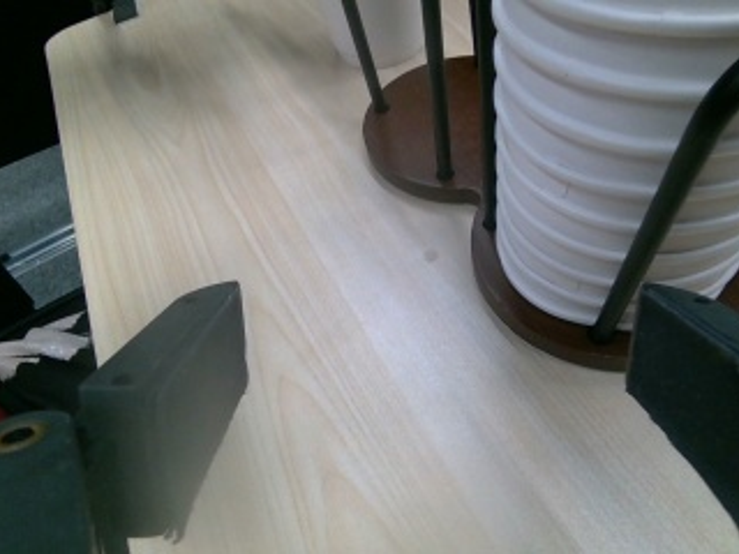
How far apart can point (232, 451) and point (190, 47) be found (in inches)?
12.66

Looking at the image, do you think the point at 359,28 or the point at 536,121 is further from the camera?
the point at 359,28

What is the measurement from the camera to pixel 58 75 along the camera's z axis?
401 millimetres

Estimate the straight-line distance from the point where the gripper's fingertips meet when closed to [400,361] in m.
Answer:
0.088

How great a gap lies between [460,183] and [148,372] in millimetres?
184

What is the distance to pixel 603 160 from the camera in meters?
0.118

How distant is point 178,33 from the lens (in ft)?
1.324

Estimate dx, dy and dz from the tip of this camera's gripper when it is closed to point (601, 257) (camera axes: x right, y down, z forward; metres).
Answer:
(0.054, -0.012, 0.032)

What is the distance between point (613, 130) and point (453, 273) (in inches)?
4.33

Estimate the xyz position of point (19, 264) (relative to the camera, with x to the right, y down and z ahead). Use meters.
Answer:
(-0.856, -0.031, 1.259)

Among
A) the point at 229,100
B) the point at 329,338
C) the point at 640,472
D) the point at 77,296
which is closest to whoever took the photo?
the point at 640,472

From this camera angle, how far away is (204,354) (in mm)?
82

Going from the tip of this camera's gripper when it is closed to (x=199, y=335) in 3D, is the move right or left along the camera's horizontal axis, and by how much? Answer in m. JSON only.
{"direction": "left", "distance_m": 0.041}

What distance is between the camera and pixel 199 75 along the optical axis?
1.173ft

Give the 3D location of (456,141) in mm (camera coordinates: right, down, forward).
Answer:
(43, -66, 245)

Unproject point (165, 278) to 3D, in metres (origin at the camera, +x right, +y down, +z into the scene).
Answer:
(-0.099, 0.001, 0.248)

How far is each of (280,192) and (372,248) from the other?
6.8 centimetres

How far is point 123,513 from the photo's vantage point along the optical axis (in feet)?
0.222

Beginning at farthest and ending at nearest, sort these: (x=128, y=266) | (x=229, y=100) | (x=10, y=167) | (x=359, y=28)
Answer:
(x=10, y=167) → (x=229, y=100) → (x=128, y=266) → (x=359, y=28)

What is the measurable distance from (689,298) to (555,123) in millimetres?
54

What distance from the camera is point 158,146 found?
1.035 ft

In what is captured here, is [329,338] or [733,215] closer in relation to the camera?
[733,215]

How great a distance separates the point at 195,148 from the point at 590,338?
246mm

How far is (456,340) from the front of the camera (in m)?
0.196

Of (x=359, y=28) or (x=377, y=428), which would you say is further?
(x=359, y=28)

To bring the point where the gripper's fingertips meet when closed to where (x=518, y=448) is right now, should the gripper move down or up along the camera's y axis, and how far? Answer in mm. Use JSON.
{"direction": "down", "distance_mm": 52}

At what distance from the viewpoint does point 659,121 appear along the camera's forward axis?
0.103m
